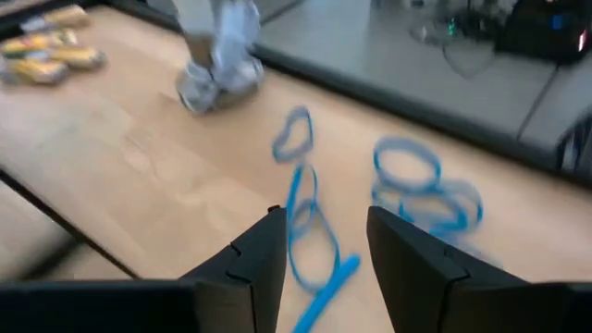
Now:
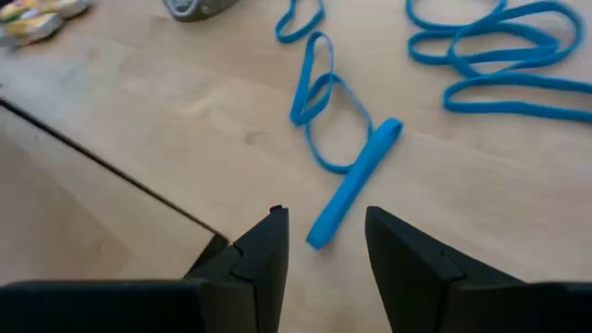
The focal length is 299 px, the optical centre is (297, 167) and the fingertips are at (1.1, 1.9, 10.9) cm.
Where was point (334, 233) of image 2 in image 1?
out of view
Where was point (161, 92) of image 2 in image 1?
[161, 174]
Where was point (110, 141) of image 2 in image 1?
[105, 211]
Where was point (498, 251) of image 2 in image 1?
out of view
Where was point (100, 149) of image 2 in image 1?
[93, 218]
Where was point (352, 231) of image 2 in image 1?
out of view
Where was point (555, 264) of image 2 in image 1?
out of view
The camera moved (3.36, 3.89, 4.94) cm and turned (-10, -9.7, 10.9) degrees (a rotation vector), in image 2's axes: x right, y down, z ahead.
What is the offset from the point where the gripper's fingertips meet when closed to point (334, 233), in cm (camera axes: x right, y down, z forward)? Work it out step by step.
Same point in image 1: out of view, so can't triangulate
Depth ≈ 14.7 cm
Right of the camera = (x - centre x) · depth / focal length = (334 - 297) · 14.7 / 299 = 1.8 cm
Down from the camera = (y - centre y) · depth / focal length = (233 - 167) · 14.7 / 299 = 3.2 cm
Offset = (right, down, depth) - fingertips = (1.8, 3.2, 14.7) - (1.1, 1.9, 10.9) = (0.7, 1.3, 3.8) cm
If I closed now, would that point be between the fingertips? no
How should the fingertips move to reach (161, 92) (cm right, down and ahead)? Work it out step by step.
Same point in image 1: (161, 174)
Lens distortion: small
Corrected for the turn = (161, 174) rotated by (10, 9.7, -10.9) degrees = (216, 143)
Shift in x = 216 - 161 = 55 px
Pixels from centre = 216 - 297 = -81 px
Depth = (focal length · move right - pixels from centre · move ahead) / shift = (299 · 3.36 - (-81) · 4.94) / 55 = (1004.64 - (-400.14)) / 55 = 1404.78 / 55 = 25.5 cm
Right of the camera = (x - centre x) · depth / focal length = (161 - 297) · 25.5 / 299 = -11.6 cm
Down from the camera = (y - centre y) · depth / focal length = (92 - 167) · 25.5 / 299 = -6.4 cm
Offset = (right, down, depth) - fingertips = (-11.6, -6.4, 25.5) - (1.1, 1.9, 10.9) = (-12.7, -8.3, 14.6) cm
If I closed now, would that point be between the fingertips? no
